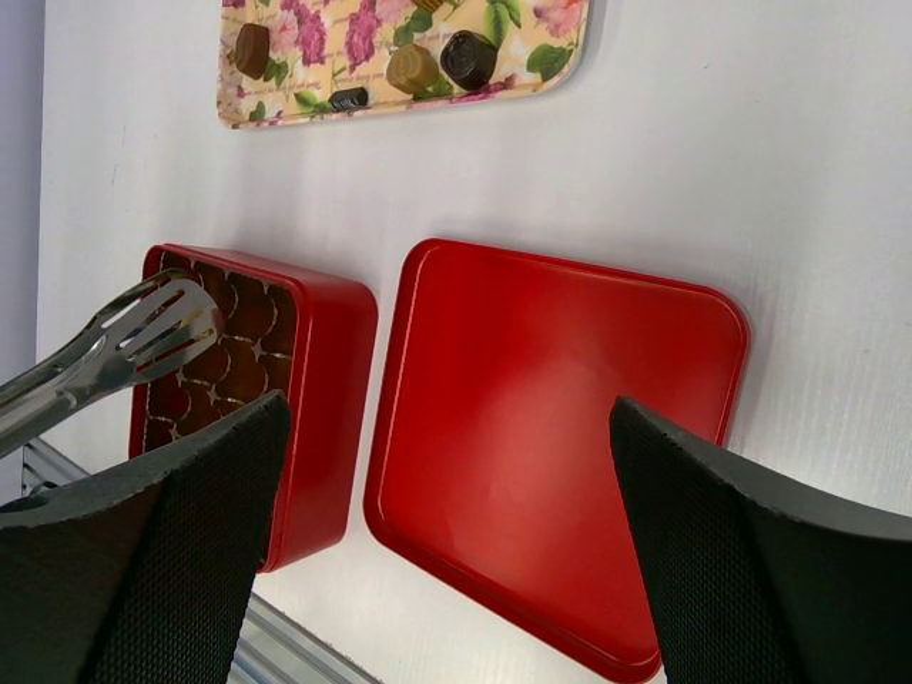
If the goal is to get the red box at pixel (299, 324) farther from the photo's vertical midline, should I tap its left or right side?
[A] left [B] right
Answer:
[B]
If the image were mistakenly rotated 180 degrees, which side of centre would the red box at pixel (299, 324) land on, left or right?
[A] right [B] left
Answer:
[A]
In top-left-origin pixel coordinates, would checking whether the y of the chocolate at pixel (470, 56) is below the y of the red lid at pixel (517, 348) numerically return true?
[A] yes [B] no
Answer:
[A]
